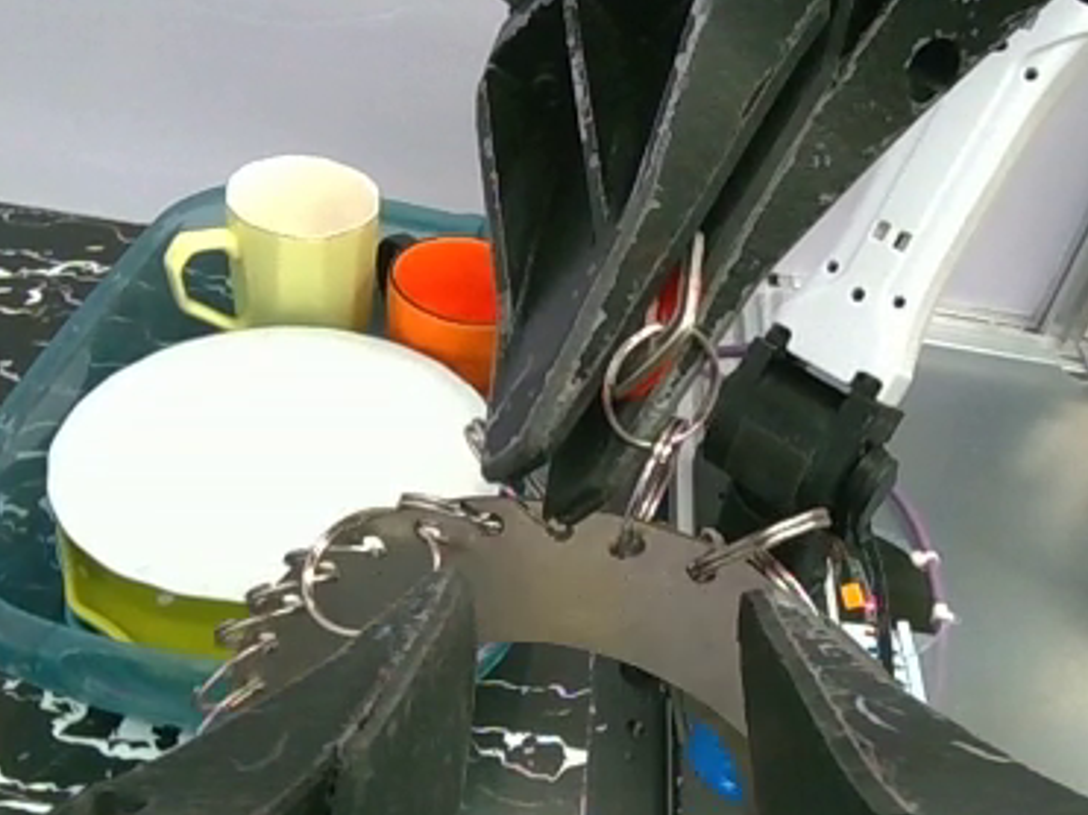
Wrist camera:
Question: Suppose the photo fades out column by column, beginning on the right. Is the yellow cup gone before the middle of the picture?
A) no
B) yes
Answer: A

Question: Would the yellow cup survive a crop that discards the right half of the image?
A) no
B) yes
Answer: B

